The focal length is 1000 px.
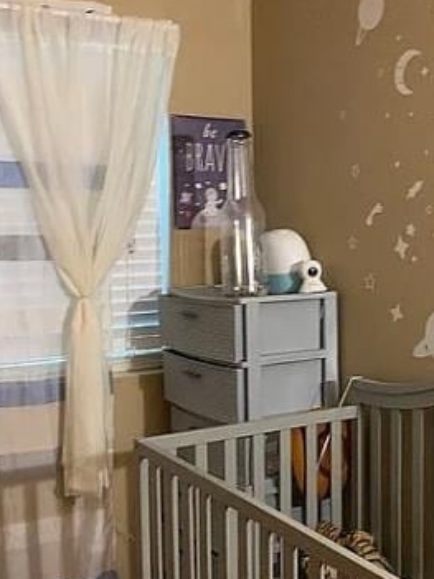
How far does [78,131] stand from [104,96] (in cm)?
14

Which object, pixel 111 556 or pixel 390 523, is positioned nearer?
pixel 390 523

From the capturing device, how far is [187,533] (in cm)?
231

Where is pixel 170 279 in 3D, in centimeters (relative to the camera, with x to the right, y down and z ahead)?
(-15, -3, 340)

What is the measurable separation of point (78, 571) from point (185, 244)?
113 centimetres

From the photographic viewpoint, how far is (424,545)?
268 cm

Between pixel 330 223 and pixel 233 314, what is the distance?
0.46 meters

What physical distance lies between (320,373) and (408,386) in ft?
1.29

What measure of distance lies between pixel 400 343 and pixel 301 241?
1.64ft

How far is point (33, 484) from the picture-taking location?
320 centimetres

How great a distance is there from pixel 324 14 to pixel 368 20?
23cm

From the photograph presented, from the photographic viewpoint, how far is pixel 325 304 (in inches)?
119

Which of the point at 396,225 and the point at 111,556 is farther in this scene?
the point at 111,556

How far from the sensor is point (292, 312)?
2962 mm

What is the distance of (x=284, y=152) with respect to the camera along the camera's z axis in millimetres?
3290

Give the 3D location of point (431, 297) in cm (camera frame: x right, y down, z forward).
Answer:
(59, 2, 269)

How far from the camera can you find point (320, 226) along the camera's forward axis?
10.3 ft

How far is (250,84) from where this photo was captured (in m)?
3.45

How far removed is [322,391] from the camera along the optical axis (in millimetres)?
3041

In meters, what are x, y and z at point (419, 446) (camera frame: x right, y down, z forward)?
(0.55, 0.43, 2.67)
